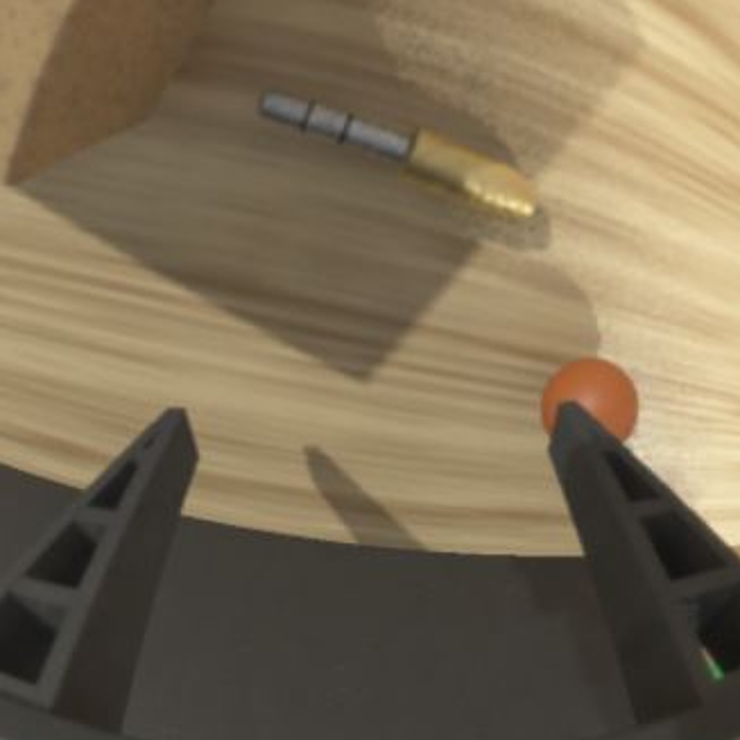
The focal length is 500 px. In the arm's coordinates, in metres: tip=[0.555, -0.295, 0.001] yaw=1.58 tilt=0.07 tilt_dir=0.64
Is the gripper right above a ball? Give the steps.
Ball: pixel (596, 394)
Where the gripper would land: (366, 352)
Error right in the image ≈ 0.053 m
Error up in the image ≈ -0.001 m
Image right, in the arm's axes = (cos(yaw), sin(yaw)) = (cos(1.58), sin(1.58)) = (-0.009, 1.000)
Image up, in the arm's axes = (-sin(yaw), cos(yaw)) = (-1.000, -0.009)
Move = error right × image right + error up × image up = 0.053 × (-0.009, 1.000) + (-0.001) × (-1.000, -0.009) = (0.001, 0.053) m
Target = tip + move = (0.555, -0.295) + (0.001, 0.053) = (0.556, -0.242) m
Distance to move = √(0.001² + 0.053²) = 0.053 m
Lined up (within 0.02 m)? 0.053 ≥ 0.02, so no
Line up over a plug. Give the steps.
Plug: pixel (417, 157)
Where the gripper would land: (366, 352)
Error right in the image ≈ 0.009 m
Error up in the image ≈ 0.050 m
Image right, in the arm's axes = (cos(yaw), sin(yaw)) = (cos(1.58), sin(1.58)) = (-0.009, 1.000)
Image up, in the arm's axes = (-sin(yaw), cos(yaw)) = (-1.000, -0.009)
Move = error right × image right + error up × image up = 0.009 × (-0.009, 1.000) + 0.050 × (-1.000, -0.009) = (-0.050, 0.009) m
Target = tip + move = (0.555, -0.295) + (-0.050, 0.009) = (0.505, -0.286) m
Distance to move = √((-0.050)² + 0.009²) = 0.051 m
Already lined up (within 0.02 m)? 0.051 ≥ 0.02, so no
